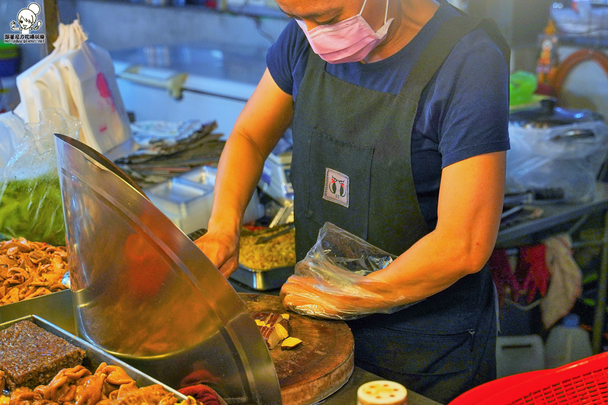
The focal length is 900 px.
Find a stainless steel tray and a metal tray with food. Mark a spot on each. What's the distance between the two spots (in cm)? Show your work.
Stainless steel tray: at (262, 277), depth ≈ 185.6 cm
Metal tray with food: at (266, 257), depth ≈ 196.1 cm
Offset in the image plane ≈ 3.4 cm
Depth offset = 196.1 - 185.6 = 10.5 cm
Straight-line distance = √(offset in the image plane² + depth offset²) = √(3.4² + 10.5²) = 11.0 cm
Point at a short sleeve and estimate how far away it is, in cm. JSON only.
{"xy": [474, 100], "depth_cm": 148.7}
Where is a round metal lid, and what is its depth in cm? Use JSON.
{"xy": [550, 116], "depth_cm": 236.4}
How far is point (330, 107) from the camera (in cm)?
168.8
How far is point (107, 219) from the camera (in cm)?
129.1
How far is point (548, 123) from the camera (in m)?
2.30
